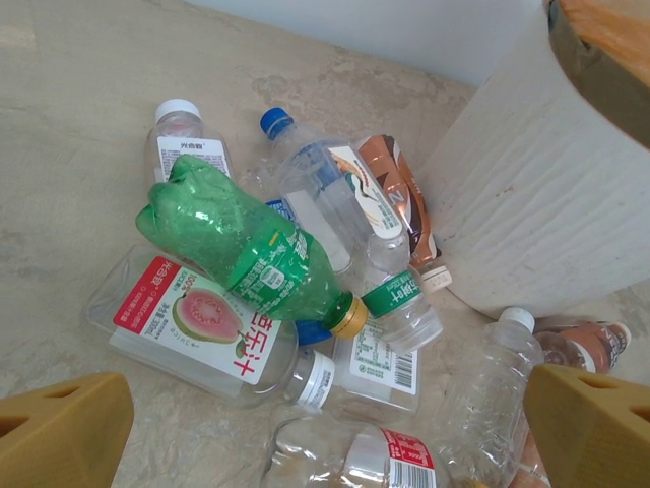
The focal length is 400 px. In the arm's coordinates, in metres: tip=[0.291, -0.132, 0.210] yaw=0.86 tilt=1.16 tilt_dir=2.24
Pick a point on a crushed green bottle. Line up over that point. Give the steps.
Crushed green bottle: pixel (249, 255)
Spot straight below the gripper: (195, 481)
Offset right in the image: about -0.003 m
Offset up in the image: about 0.105 m
Image right, in the arm's axes = (cos(yaw), sin(yaw)) = (cos(0.86), sin(0.86)) = (0.652, 0.758)
Image up, in the arm's axes = (-sin(yaw), cos(yaw)) = (-0.758, 0.652)
Move = offset right * image right + offset up * image up = -0.003 * (0.652, 0.758) + 0.105 * (-0.758, 0.652) = (-0.082, 0.066) m
Target = tip + move = (0.291, -0.132) + (-0.082, 0.066) = (0.209, -0.066) m
Length of the move = sqrt((-0.082)^2 + 0.066^2) = 0.105 m
Lined up already (within 0.02 m)? 0.105 >= 0.02, so no
